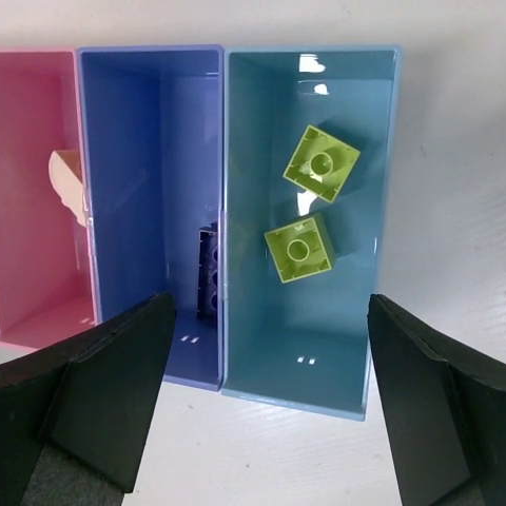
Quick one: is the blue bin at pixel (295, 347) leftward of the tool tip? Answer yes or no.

No.

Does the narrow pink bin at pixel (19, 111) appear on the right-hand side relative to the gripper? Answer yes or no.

No.

